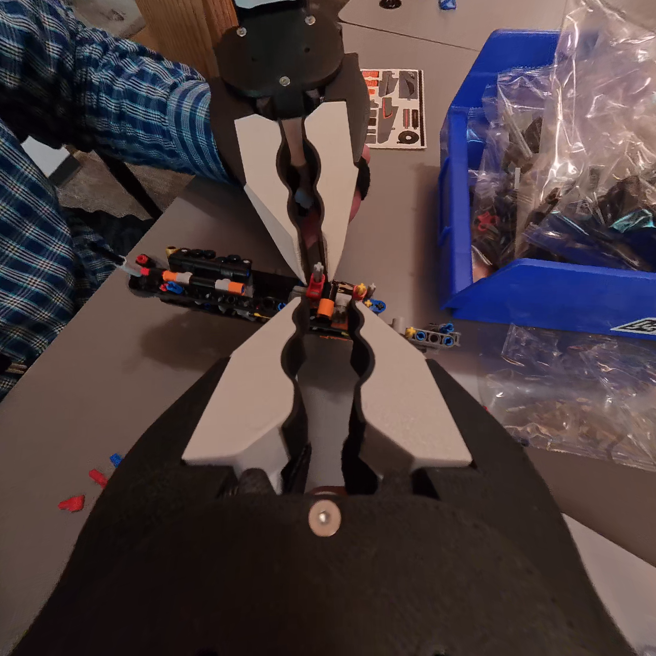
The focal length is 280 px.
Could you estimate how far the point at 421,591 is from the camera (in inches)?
1.63

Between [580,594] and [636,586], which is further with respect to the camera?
[636,586]

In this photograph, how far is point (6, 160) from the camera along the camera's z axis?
218 millimetres

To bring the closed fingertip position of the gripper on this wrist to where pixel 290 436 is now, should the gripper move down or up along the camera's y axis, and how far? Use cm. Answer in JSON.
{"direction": "down", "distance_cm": 4.3}

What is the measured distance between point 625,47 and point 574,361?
0.655ft

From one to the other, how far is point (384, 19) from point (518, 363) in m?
0.534

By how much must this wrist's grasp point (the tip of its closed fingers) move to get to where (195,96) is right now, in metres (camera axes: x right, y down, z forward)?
(-0.121, -0.196, 0.098)

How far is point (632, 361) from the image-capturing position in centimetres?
21.3

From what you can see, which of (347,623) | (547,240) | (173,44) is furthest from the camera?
(173,44)

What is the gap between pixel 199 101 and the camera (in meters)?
0.248

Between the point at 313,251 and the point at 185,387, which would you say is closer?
the point at 185,387

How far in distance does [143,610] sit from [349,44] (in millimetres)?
572

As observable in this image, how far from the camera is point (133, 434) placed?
215mm

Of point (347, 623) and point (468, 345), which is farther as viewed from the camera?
point (468, 345)

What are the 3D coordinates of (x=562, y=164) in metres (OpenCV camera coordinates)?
(0.155, -0.108, 0.182)

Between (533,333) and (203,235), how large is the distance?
0.320m

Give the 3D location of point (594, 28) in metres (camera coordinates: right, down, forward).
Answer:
(0.163, -0.183, 0.168)

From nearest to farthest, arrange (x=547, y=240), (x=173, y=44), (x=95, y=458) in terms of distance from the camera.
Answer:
(x=547, y=240)
(x=95, y=458)
(x=173, y=44)

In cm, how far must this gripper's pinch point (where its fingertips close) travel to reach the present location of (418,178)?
22.9

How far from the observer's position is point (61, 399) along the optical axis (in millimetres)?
227

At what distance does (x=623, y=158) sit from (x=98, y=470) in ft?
1.279

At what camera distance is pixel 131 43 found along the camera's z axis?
0.915ft

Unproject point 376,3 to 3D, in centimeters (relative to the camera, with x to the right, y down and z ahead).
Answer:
(7.5, -50.8, 43.2)

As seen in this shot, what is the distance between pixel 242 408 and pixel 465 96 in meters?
0.324

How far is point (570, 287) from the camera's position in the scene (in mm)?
156

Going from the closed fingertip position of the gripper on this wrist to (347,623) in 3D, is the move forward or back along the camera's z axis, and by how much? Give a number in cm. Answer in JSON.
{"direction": "back", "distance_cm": 11.4}

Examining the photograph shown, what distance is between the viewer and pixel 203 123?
0.248m
